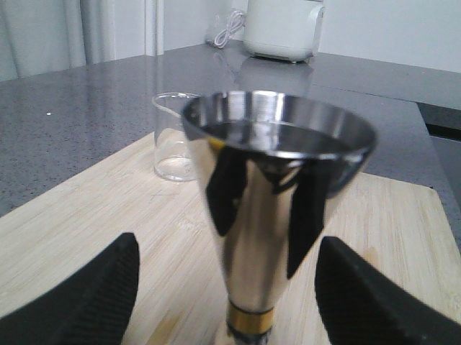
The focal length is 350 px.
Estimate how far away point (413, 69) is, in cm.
112.9
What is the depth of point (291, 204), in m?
0.07
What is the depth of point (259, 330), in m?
0.11
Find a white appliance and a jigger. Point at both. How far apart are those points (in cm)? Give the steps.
White appliance: pixel (282, 28), depth: about 95.0 cm
Jigger: pixel (276, 156), depth: about 6.8 cm
Offset in the image plane: about 36.9 cm
Depth offset = 95.0 - 6.8 = 88.2 cm
Total distance = sqrt(offset in the image plane^2 + depth offset^2) = sqrt(36.9^2 + 88.2^2) = 95.6 cm
